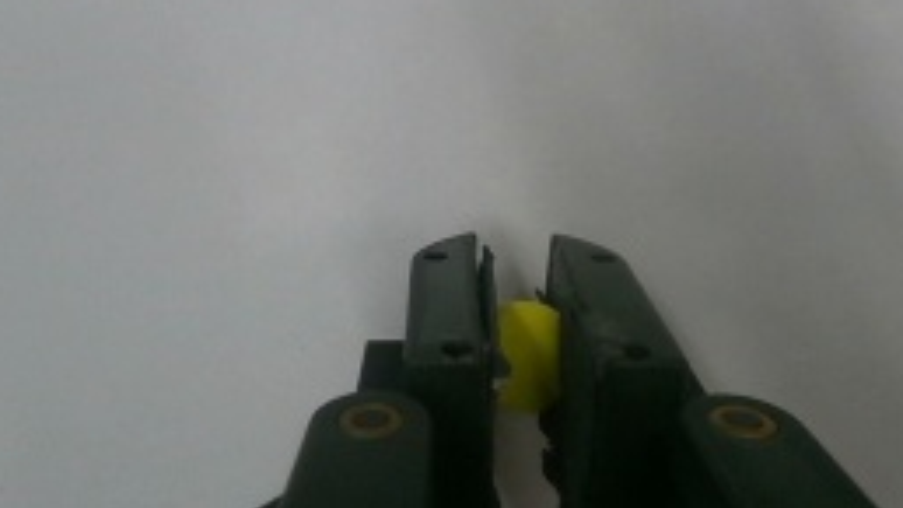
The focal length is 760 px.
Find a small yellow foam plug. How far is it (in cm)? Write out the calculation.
Position in the image: (526, 320)
Edges: (528, 303), (528, 411)
Apparent size = 411 − 303 = 108 px
Actual size ≈ 1.3 cm
Distance = focal length × actual size / apparent size = 760 × 1.3 / 108 = 9.1 cm
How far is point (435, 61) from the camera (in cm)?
12.4
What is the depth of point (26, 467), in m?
0.12
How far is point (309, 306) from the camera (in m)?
0.12
